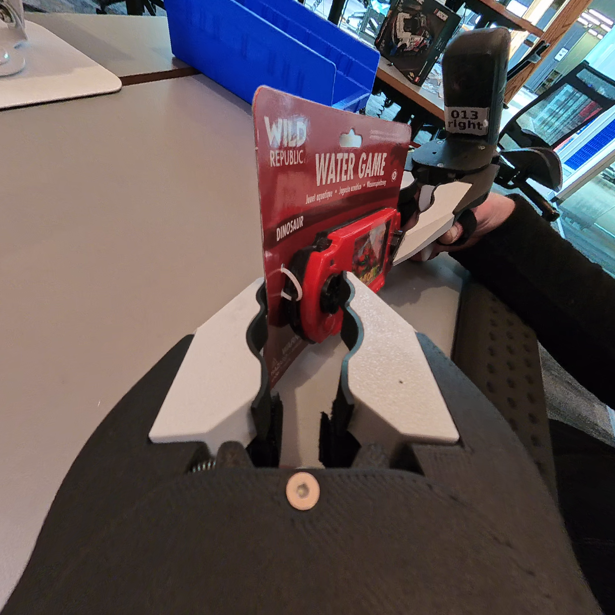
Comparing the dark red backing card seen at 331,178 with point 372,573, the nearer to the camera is point 372,573.
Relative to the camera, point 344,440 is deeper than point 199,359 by 11.6 cm.
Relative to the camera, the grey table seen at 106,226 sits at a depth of 22.2 cm.
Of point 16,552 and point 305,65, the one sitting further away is point 305,65.
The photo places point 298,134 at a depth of 10.8 cm.
